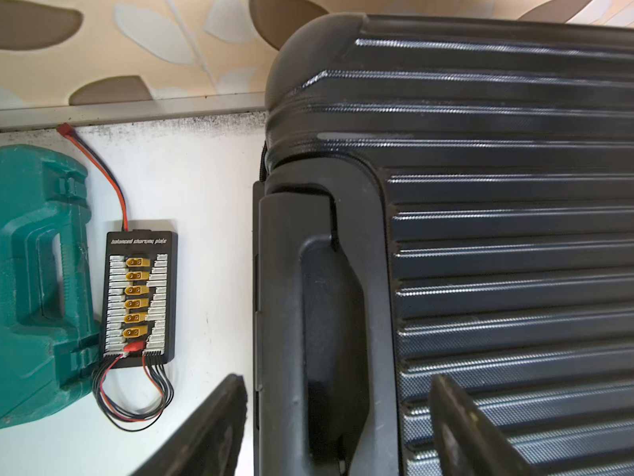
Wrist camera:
The teal tool case at <29, 351> within 7 inches of the fingers' ends?
nope
How far laterally do the gripper fingers have to travel to be aligned with the small connector board at <140, 261>? (in inches) Positive means right.
-8.6
How far does the small connector board at <140, 261> lie from the point of view of this shot? (in inches)
11.5
